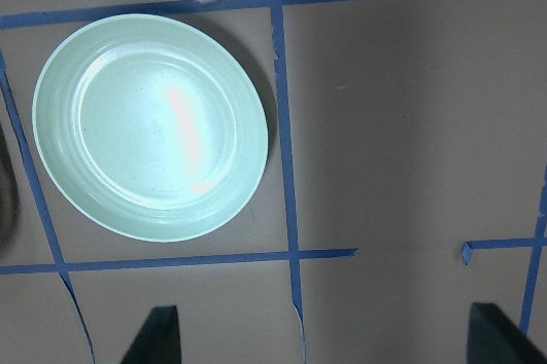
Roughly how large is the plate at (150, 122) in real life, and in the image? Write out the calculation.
Physical span ≈ 19.4 cm
Edges: (34, 128), (266, 128)
Span in the image = 266 − 34 = 232 px
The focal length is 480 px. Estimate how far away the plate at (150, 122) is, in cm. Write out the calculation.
Distance from the camera = focal length × physical span ÷ span in the image = 480 × 19.4 ÷ 232 = 40.1 cm
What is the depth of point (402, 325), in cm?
51.0
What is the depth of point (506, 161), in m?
0.430
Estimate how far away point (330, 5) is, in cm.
37.9
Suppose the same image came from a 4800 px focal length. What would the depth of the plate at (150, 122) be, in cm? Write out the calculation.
Distance from the camera = focal length × physical span ÷ span in the image = 4800 × 19.4 ÷ 232 = 401.4 cm
